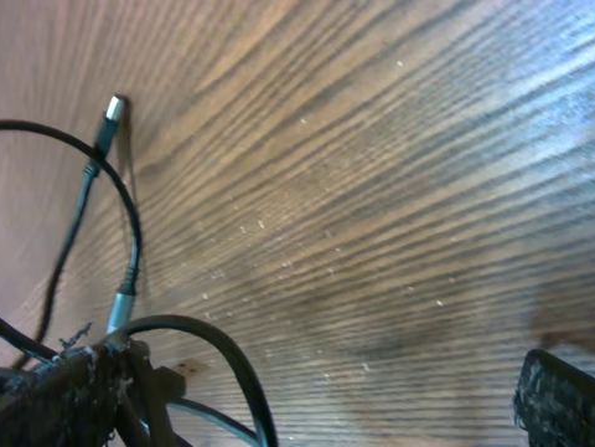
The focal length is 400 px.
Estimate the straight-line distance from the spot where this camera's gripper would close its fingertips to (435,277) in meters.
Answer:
0.048

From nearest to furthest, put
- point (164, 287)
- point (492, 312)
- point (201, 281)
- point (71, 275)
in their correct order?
point (492, 312) → point (201, 281) → point (164, 287) → point (71, 275)

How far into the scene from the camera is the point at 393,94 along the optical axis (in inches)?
4.63

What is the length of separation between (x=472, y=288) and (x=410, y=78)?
0.207ft

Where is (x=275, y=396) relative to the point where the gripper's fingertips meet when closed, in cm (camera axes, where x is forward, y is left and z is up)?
(9.6, 1.7, -4.7)

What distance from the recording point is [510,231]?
10.3cm

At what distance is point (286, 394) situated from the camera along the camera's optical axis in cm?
18.4

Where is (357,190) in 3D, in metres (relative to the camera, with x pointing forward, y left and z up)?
(0.134, -0.020, 0.011)

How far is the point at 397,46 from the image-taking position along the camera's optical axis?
0.373ft

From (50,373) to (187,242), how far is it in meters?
0.134

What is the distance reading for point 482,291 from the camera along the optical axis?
11.1cm

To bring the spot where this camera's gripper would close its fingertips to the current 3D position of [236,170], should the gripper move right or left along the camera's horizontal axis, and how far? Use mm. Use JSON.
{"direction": "left", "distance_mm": 32}

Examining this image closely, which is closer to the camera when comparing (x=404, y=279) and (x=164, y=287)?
(x=404, y=279)

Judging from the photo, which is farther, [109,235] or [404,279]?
[109,235]

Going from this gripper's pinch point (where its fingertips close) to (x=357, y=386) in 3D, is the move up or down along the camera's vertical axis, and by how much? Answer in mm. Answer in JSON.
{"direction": "down", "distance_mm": 28}

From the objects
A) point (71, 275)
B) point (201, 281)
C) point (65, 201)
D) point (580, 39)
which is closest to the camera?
point (580, 39)

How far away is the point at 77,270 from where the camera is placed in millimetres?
336

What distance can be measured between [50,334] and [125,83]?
1.086ft

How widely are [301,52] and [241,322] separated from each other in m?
0.124

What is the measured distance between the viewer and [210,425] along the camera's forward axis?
0.240 metres

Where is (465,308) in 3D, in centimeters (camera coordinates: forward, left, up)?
(11.6, -5.0, -2.5)

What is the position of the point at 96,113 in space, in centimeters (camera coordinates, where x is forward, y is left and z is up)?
(25.3, 12.2, 6.7)

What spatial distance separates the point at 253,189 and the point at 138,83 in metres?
0.097

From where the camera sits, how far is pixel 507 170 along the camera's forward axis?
0.100 meters

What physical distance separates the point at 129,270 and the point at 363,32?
0.209 meters

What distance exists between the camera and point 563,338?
0.099m

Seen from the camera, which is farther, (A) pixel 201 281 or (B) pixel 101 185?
(B) pixel 101 185
